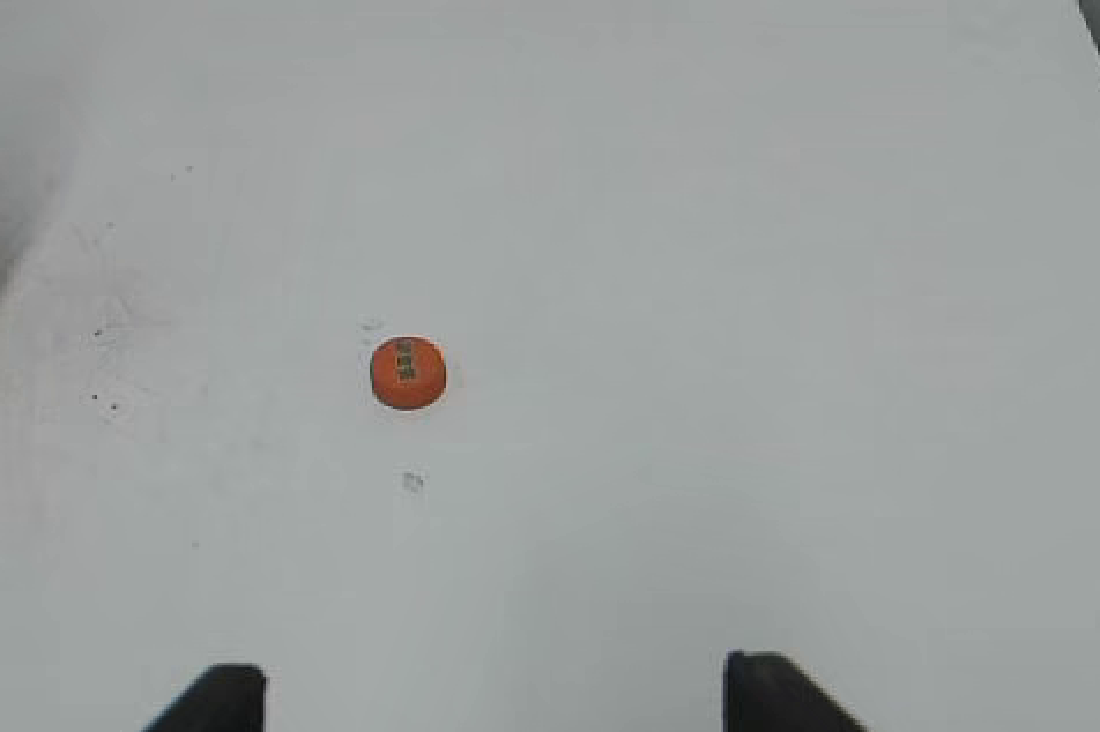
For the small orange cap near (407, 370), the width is 28mm.
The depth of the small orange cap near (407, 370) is 436mm.
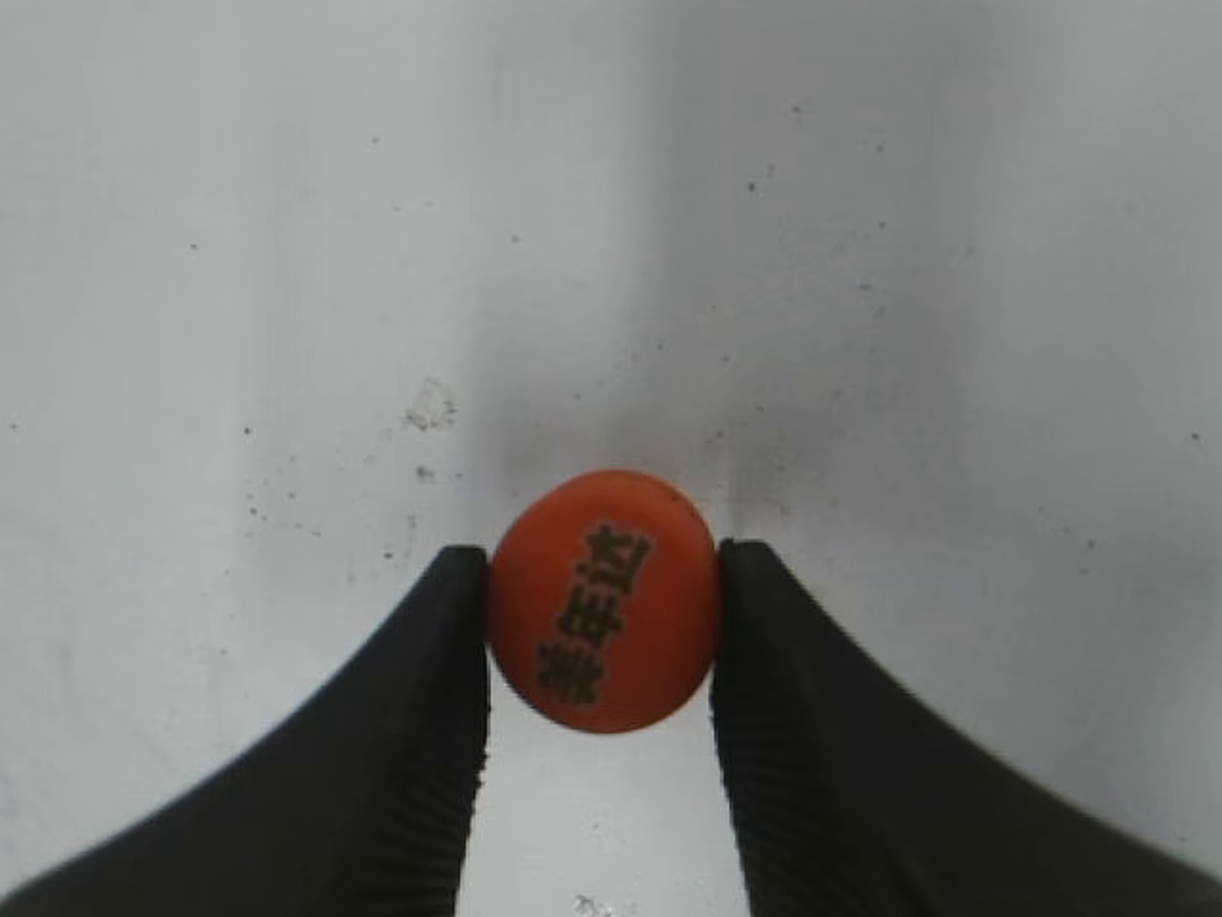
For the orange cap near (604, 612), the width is 27mm.
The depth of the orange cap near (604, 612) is 104mm.
